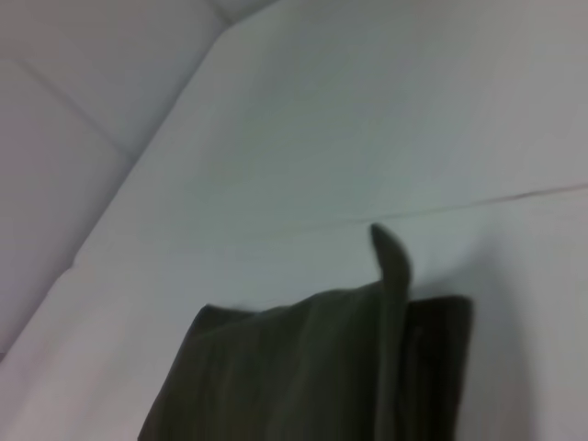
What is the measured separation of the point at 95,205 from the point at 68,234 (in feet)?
0.223

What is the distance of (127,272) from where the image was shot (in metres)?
0.710

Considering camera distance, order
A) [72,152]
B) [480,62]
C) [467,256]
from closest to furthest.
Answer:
[467,256]
[480,62]
[72,152]

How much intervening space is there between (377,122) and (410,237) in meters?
0.176

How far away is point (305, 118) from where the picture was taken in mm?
665

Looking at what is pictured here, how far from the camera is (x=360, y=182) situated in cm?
50.7

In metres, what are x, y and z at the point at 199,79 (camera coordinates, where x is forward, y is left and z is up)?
(1.058, 0.188, 0.273)

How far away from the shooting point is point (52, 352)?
0.699 metres

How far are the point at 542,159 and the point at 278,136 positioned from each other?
0.356 m

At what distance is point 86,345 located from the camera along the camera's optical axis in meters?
0.650

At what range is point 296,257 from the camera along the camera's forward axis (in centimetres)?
49.3

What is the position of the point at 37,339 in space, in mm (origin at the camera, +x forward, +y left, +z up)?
(755, 352, -156)

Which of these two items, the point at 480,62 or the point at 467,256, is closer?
the point at 467,256

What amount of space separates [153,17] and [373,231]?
2.608ft

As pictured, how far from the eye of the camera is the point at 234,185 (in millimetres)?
669

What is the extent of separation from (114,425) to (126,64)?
0.702 meters

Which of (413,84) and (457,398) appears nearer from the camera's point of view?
(457,398)

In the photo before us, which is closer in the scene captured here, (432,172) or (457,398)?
(457,398)

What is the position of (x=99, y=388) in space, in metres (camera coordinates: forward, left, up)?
(0.570, 0.202, -0.167)

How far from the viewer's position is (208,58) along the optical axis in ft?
3.647

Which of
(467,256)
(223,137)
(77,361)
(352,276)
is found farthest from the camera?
(223,137)

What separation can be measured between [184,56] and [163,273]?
1.982 feet

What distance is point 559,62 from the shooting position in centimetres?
44.4
